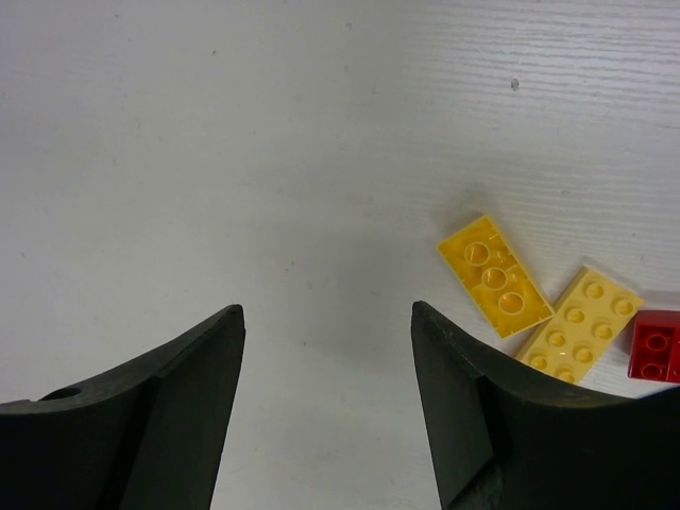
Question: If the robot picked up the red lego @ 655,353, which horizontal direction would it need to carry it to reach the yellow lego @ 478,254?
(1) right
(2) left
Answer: 2

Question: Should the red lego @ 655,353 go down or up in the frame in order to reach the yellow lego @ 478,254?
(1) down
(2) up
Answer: 2

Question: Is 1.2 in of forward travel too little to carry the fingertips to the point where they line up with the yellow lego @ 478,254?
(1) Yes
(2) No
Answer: 1

